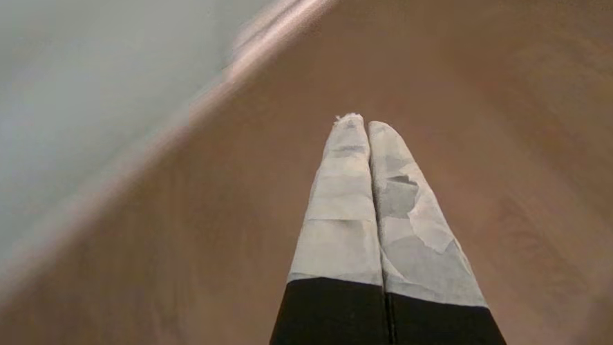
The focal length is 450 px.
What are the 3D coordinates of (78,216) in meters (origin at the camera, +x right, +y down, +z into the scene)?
(-0.355, 0.069, 0.708)

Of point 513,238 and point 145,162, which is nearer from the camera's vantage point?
point 145,162

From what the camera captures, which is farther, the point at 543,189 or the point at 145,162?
the point at 543,189

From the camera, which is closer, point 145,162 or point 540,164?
point 145,162

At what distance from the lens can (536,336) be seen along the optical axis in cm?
90.5

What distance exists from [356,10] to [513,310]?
28.93 inches

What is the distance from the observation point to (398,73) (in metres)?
0.99

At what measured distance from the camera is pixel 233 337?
78.2 cm

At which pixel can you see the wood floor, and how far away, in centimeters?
[500,146], 100.0 centimeters

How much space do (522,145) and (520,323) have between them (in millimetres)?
392

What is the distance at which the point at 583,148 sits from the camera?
1049 millimetres

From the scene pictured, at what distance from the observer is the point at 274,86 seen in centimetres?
90.1

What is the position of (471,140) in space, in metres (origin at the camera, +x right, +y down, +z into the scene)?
(0.372, -0.073, 0.988)

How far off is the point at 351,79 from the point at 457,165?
29.8 centimetres

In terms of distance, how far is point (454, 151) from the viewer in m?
0.97

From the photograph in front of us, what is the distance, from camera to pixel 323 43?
961 millimetres

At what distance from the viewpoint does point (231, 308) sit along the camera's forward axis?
790 millimetres

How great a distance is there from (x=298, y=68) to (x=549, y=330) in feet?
2.48
